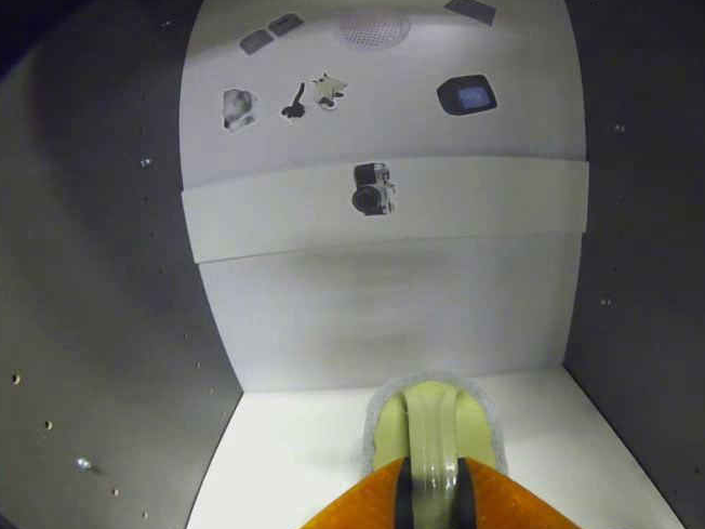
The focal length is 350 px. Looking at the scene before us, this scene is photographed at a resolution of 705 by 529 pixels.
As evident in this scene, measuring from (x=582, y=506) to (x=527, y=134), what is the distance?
33.7cm

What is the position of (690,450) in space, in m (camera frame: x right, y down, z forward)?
(0.209, 0.131, 0.115)

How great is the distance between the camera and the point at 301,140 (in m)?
0.27

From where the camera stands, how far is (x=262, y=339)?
331 mm

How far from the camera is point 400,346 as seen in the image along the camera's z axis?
0.32m

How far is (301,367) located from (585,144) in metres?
0.36

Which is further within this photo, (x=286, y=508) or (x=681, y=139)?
(x=286, y=508)

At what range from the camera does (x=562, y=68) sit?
224 mm

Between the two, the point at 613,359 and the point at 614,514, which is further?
the point at 613,359

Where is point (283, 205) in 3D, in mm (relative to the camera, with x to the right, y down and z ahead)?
(-58, -57, 287)

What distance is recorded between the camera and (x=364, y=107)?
0.26 m

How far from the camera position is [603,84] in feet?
0.64

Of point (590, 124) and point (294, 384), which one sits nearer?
point (590, 124)

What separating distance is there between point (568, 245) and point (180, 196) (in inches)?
13.74

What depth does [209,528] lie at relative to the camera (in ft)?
0.59

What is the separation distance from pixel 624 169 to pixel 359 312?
259 mm

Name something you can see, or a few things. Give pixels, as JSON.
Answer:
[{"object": "white horizontal band", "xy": [491, 202]}]

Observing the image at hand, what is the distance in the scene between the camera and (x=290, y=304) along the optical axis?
1.036 feet
